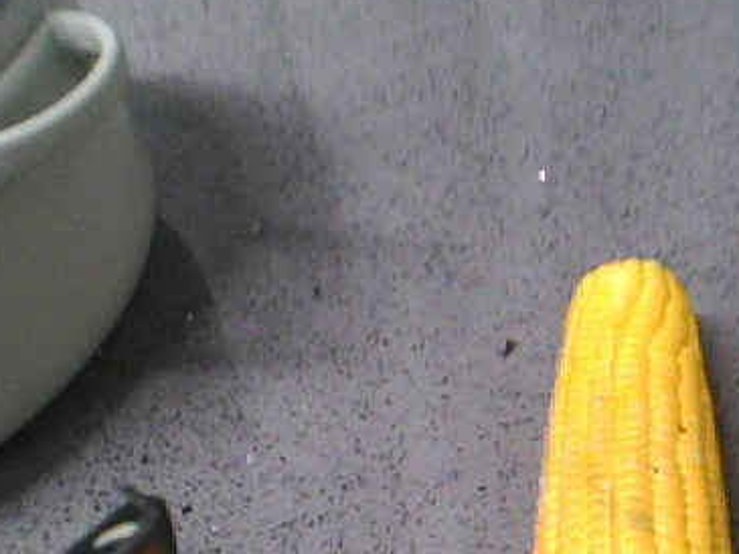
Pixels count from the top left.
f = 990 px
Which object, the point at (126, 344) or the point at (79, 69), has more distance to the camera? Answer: The point at (126, 344)
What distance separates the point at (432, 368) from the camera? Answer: 0.347 meters
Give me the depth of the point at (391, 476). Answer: 0.319 meters
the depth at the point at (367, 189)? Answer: 0.424 meters
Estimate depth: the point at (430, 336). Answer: 0.358 meters
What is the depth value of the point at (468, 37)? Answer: 0.496 meters
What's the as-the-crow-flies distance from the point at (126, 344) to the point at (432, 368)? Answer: 0.116 meters
